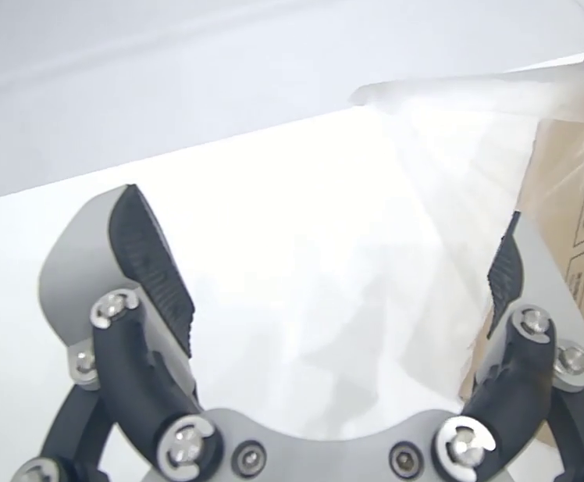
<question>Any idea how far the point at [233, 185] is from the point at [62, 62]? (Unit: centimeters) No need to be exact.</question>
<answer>I'd say 128cm.</answer>
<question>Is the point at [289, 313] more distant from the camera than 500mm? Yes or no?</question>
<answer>No</answer>
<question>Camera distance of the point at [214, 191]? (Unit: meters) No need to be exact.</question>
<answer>The camera is 0.29m from the point at [214, 191].</answer>
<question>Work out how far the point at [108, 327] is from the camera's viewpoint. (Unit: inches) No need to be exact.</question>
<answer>About 3in from the camera.</answer>
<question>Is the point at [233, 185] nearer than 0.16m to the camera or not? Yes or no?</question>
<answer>No</answer>
